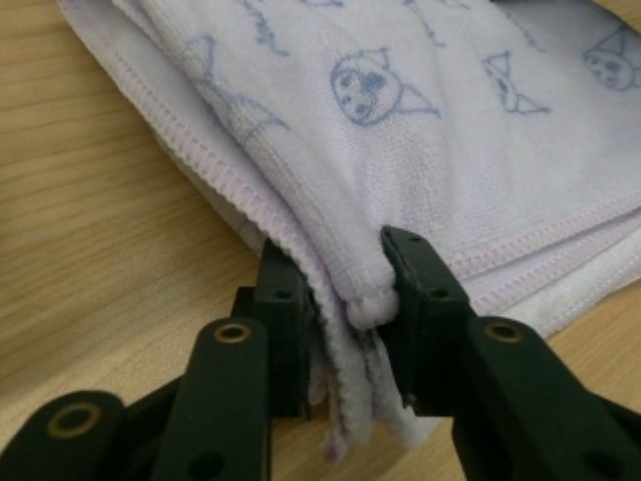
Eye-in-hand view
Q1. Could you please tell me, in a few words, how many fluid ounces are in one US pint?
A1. 16 US fluid ounces

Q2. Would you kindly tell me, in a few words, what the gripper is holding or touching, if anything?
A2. The corner of a folded white cloth.

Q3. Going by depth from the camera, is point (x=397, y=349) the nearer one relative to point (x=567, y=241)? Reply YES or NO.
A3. YES

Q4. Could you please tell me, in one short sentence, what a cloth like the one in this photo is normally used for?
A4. It is normally used for drying or wiping things.

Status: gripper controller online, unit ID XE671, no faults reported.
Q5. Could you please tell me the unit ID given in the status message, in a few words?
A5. XE671

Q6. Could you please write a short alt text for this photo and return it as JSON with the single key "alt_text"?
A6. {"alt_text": "A black two-fingered gripper pinching the corner of a folded white cloth with blue cartoon drawings on a wooden surface."}

